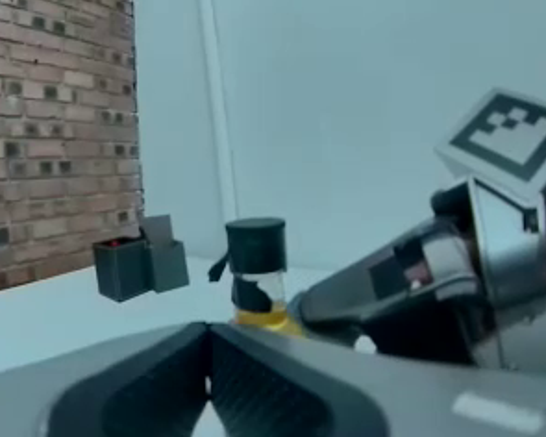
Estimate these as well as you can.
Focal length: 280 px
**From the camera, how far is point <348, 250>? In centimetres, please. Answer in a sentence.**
The distance between the lens and point <348, 250> is 66.2 centimetres.

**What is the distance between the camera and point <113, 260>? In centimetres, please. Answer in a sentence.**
From the viewpoint of this photo, point <113, 260> is 46.7 centimetres away.

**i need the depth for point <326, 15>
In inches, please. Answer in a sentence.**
Looking through the camera, point <326, 15> is about 22.9 inches away.

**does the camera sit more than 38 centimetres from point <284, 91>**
yes

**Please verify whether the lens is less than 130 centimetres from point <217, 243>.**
yes

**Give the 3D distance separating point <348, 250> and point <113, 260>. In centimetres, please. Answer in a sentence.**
The actual distance between point <348, 250> and point <113, 260> is close to 50.8 centimetres.

